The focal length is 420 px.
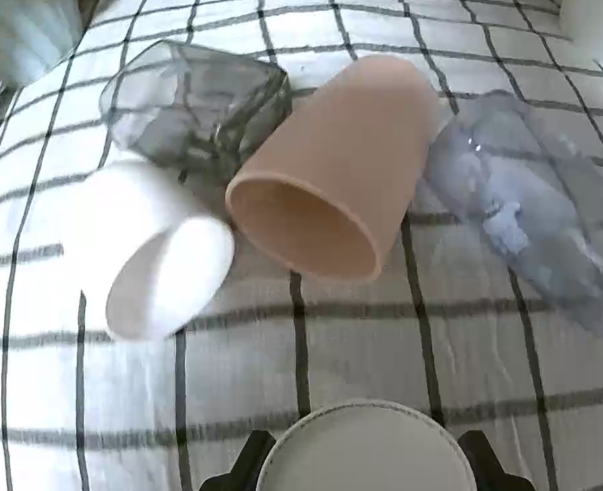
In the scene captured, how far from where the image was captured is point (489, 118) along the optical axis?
0.175 metres

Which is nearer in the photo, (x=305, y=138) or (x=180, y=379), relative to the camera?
(x=305, y=138)

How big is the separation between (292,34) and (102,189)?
20.9 centimetres

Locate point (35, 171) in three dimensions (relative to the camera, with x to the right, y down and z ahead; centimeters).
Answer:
(-19.5, -6.4, 25.7)

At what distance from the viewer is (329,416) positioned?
8.9 centimetres

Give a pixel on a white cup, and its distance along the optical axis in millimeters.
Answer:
(156, 255), 159 millimeters

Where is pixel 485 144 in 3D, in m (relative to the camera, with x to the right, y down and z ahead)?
(0.081, -0.049, 0.173)

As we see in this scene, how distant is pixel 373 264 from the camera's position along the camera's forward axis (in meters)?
0.173

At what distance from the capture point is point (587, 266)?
0.480 ft

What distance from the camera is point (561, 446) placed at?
0.157 meters

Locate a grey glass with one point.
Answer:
(196, 106)

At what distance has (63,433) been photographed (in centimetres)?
17.6

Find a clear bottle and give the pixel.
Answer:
(547,207)

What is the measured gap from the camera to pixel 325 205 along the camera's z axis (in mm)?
193

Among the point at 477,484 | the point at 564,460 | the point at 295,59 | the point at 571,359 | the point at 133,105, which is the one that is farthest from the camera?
the point at 295,59

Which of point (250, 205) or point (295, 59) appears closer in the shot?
point (250, 205)

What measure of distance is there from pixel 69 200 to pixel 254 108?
0.138 m

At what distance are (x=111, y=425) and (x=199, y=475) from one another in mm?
53

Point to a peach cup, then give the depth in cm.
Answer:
(331, 174), 15.0 cm

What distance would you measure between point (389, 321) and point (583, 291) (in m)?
0.093

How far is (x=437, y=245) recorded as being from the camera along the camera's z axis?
0.689 feet
